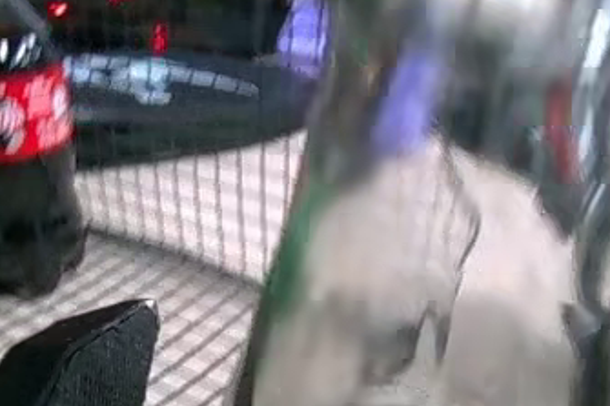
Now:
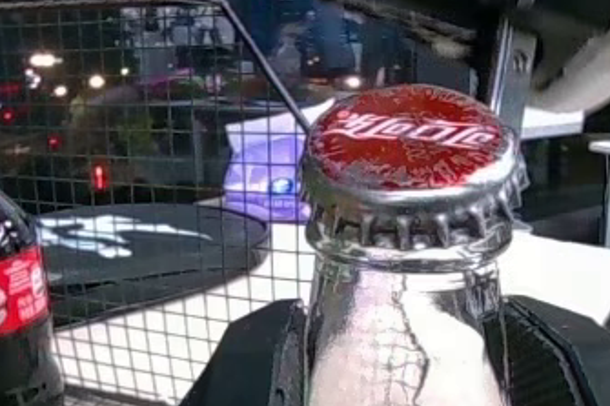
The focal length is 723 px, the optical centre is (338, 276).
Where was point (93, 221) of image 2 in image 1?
[133, 63]
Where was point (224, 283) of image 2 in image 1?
[262, 141]
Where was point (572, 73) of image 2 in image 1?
moved
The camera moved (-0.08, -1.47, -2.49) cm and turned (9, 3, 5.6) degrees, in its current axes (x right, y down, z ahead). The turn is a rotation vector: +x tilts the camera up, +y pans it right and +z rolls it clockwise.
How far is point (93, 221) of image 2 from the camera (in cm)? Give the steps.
Same point in image 1: (133, 63)
Lens distortion: small
With the camera's turn undone = (133, 63) rotated by (-9, -3, -5.6) degrees = (84, 202)
Disparity in y = 202 − 221 = -19 px
Pixels from centre = 202 − 276 = -74 px
Depth = (focal length × move down − pixels from centre × move ahead) ÷ disparity = (723 × (-1.47) − (-74) × (-2.49)) ÷ (-19) = (-1062.81 − 184.26) ÷ (-19) = -1247.07 ÷ (-19) = 65.6 cm
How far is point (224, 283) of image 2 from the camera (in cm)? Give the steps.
Same point in image 1: (262, 141)
Lens distortion: small
With the camera's turn undone = (262, 141) rotated by (-9, -3, -5.6) degrees = (218, 265)
Disparity in y = 265 − 283 = -18 px
Pixels from centre = 265 − 276 = -11 px
Depth = (focal length × move down − pixels from centre × move ahead) ÷ disparity = (723 × (-1.47) − (-11) × (-2.49)) ÷ (-18) = (-1062.81 − 27.39) ÷ (-18) = -1090.2 ÷ (-18) = 60.6 cm
